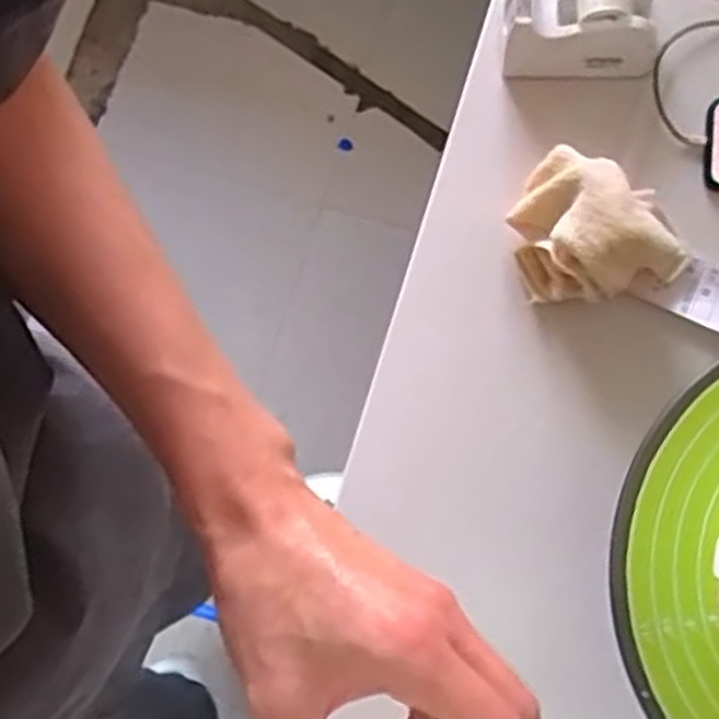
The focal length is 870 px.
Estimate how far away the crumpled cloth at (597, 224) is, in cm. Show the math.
Edge pixels: (513, 256), (688, 256)
Real size ~ 12.2 cm
Size in the image = 688 - 513 = 175 px
Depth = focal length * real size / size in the image = 870 * 12.2 / 175 = 60.7 cm
